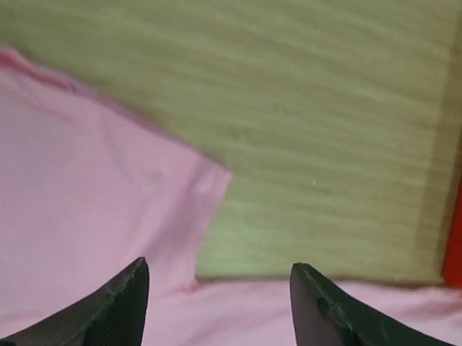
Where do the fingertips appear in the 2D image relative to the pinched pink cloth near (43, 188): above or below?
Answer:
Below.
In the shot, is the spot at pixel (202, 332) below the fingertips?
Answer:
Yes.
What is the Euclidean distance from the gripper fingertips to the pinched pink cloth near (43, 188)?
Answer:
17.6 cm.
